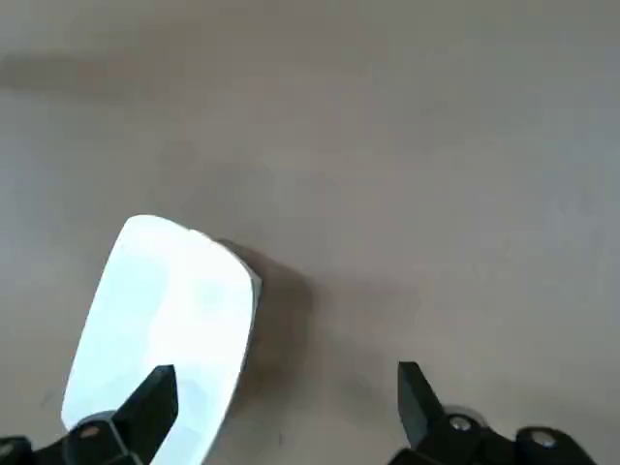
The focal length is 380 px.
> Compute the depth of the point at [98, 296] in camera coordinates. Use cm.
22.8 centimetres
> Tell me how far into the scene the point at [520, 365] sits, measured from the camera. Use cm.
19.6 centimetres
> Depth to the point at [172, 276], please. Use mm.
226 millimetres
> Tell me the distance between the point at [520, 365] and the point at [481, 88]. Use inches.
6.0 inches
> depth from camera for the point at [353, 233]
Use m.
0.228 metres
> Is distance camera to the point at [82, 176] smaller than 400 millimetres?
yep
